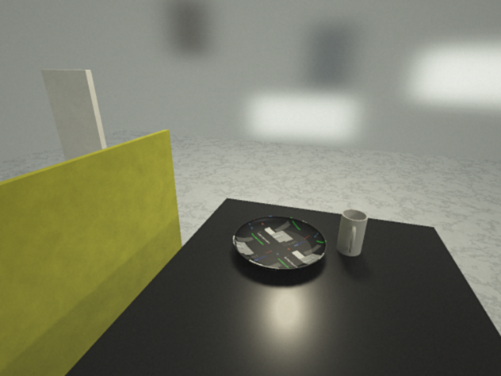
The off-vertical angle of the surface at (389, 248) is 90°.
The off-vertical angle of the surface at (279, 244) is 90°.
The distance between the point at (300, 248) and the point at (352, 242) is 5.9 in.
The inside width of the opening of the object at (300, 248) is 10.2 in.
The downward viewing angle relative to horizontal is 23°.
